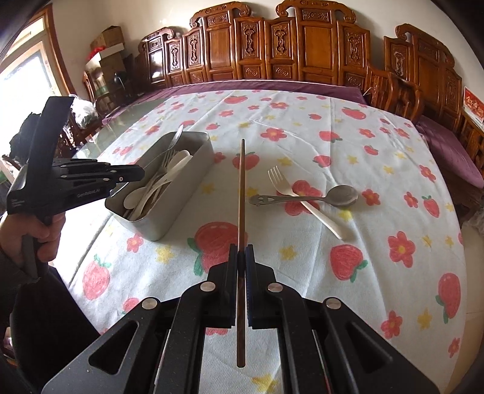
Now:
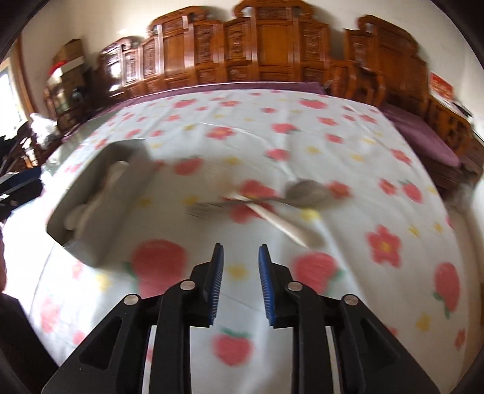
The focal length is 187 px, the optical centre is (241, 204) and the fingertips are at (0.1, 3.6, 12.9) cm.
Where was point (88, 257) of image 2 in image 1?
[152, 232]
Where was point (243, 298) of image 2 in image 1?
[291, 274]
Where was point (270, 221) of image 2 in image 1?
[316, 216]
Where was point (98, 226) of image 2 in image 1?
[166, 206]
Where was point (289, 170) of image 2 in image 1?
[331, 175]
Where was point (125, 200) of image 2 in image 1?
[189, 185]
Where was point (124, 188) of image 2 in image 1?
[188, 175]
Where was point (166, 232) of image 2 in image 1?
[229, 216]
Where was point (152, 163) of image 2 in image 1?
[213, 155]
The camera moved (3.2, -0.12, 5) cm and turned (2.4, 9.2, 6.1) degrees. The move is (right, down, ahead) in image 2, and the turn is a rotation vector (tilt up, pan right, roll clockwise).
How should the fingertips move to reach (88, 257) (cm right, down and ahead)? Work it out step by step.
Same point in image 1: (152, 232)
Lens distortion: too large to triangulate
Depth by eye ≈ 16.4 cm
Right of the camera ≈ -18.6 cm
Down from the camera ≈ 6.4 cm
From the fingertips = (right, down, depth) - fingertips = (-18.6, 6.4, 16.4) - (0.1, 3.6, 12.9) = (-18.7, 2.8, 3.5) cm
If I closed now, would that point be between the fingertips? no
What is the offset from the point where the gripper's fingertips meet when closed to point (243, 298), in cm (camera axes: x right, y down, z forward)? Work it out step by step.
Same point in image 1: (291, 274)
Lens distortion: too large to triangulate
Depth by eye ≈ 15.5 cm
Right of the camera ≈ 0.2 cm
Down from the camera ≈ 8.6 cm
From the fingertips = (right, down, depth) - fingertips = (0.2, 8.6, 15.5) - (0.1, 3.6, 12.9) = (0.1, 5.0, 2.6) cm
If I closed now, would that point be between the fingertips? no
